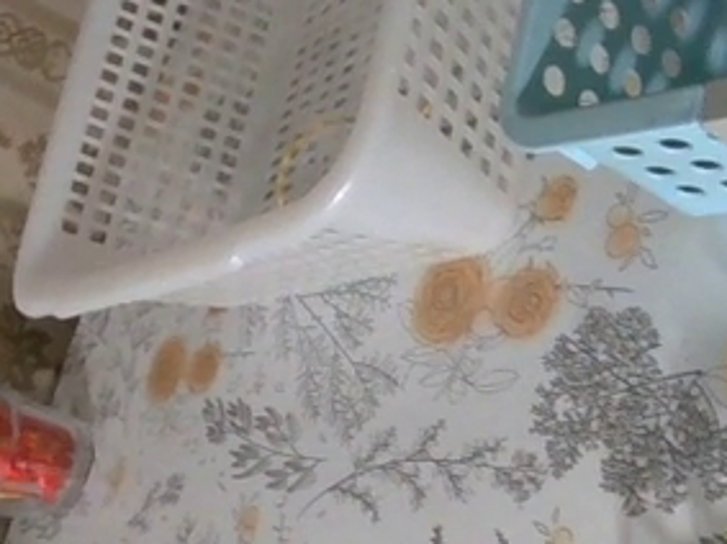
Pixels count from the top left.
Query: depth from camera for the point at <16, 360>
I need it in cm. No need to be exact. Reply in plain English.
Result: The point at <16, 360> is at a depth of 72 cm.
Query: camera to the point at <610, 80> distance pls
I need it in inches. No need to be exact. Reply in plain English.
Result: From where the picture was taken, the point at <610, 80> is about 12 in away.
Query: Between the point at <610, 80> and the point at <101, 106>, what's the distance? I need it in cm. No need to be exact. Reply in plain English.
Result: The segment joining the point at <610, 80> and the point at <101, 106> has a length of 29 cm.
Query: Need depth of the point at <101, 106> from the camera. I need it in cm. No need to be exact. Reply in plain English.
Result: The point at <101, 106> lies at roughly 51 cm from the camera.
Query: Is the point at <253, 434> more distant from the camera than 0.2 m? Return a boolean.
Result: true
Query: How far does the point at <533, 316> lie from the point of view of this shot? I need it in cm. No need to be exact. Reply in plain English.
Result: Looking through the camera, the point at <533, 316> is about 36 cm away.
